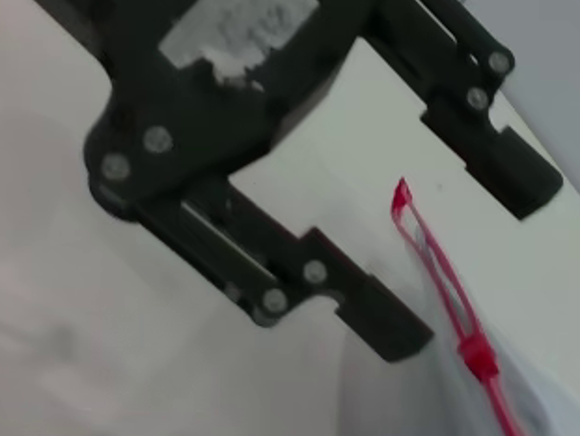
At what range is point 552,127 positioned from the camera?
0.57m

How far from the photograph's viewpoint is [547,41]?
568mm

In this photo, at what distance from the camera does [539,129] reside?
579mm

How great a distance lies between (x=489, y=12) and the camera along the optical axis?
60.1 cm
